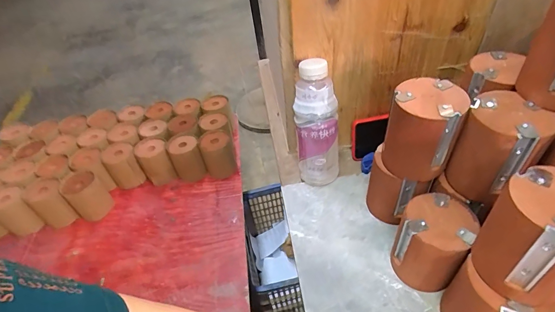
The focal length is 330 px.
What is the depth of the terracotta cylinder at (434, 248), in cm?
40.3
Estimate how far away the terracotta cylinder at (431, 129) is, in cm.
39.5
